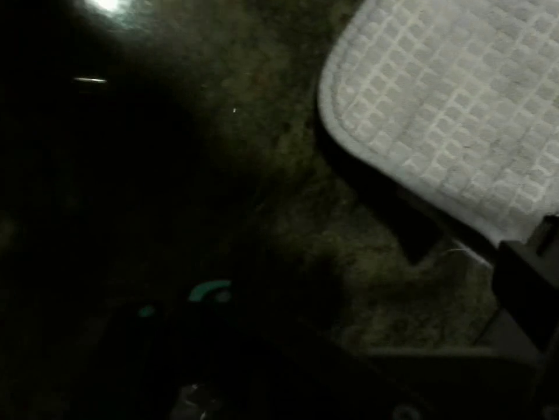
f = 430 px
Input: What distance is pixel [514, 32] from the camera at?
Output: Looks like 283 mm.
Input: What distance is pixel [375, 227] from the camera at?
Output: Looks like 335 mm.
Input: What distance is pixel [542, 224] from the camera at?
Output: Looks like 415 mm.
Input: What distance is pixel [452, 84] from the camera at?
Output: Looks like 288 mm.
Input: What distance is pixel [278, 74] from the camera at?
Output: Looks like 279 mm.
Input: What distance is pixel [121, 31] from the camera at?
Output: Looks like 241 mm.
